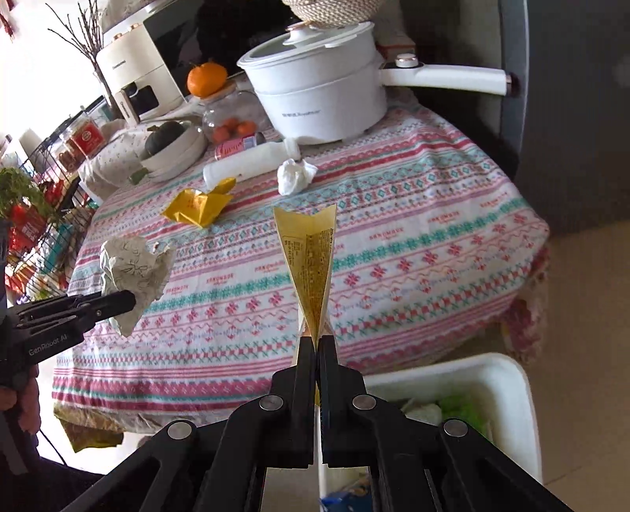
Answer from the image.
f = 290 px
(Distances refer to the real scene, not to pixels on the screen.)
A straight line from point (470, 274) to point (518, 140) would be 30.2 centimeters long.
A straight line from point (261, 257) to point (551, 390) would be 58.9 centimeters long.
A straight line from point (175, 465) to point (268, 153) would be 46.2 centimeters long.
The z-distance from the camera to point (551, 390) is 40.0 centimeters.
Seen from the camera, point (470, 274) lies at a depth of 26.0 centimeters.
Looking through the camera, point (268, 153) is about 44.7 centimeters away.
